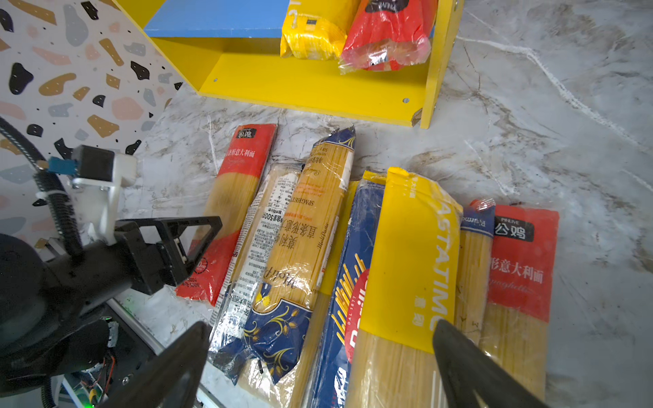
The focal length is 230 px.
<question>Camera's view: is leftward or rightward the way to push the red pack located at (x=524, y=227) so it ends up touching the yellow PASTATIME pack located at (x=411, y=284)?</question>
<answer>leftward</answer>
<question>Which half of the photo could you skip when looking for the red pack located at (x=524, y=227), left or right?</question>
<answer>left</answer>
